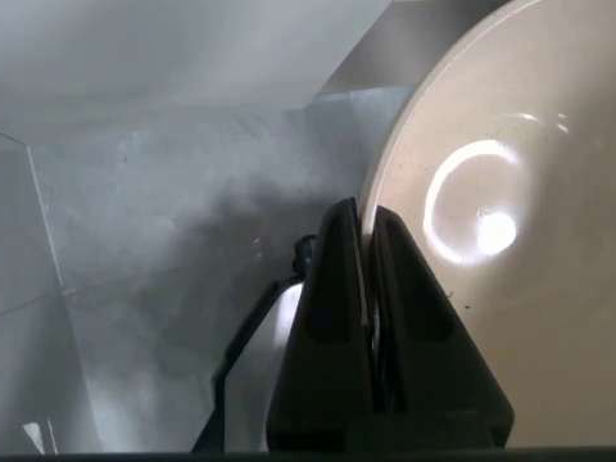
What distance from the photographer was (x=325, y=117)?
72.7cm

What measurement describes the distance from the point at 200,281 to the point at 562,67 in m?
0.652

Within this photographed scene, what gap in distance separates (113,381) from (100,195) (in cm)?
30.7

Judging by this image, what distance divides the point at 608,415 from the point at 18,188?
2.249 feet

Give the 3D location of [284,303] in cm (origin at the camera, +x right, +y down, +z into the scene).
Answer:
(-2.8, 9.2, 53.0)

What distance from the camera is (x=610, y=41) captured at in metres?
0.132

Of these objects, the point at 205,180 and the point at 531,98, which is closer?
the point at 531,98

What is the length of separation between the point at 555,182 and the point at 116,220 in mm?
649

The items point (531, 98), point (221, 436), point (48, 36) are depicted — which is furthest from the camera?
point (221, 436)

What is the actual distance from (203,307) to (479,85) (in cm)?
65.3

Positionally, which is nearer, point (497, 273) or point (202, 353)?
point (497, 273)

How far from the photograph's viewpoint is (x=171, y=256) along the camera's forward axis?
703 millimetres

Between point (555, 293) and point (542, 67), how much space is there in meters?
0.092

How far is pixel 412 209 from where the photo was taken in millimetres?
164

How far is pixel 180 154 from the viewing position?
2.248 feet

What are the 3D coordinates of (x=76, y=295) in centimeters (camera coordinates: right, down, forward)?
(-36.3, 10.3, 67.5)

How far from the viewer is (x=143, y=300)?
2.296 ft

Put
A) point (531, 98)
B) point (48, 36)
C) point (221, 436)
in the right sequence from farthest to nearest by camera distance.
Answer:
point (221, 436) → point (48, 36) → point (531, 98)

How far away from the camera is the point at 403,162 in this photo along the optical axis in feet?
0.477

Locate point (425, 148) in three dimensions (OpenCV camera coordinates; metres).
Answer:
(0.044, -0.030, 0.152)

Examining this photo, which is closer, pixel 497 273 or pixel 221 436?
pixel 497 273

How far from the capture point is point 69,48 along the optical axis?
0.359 m

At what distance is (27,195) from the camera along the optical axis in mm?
613
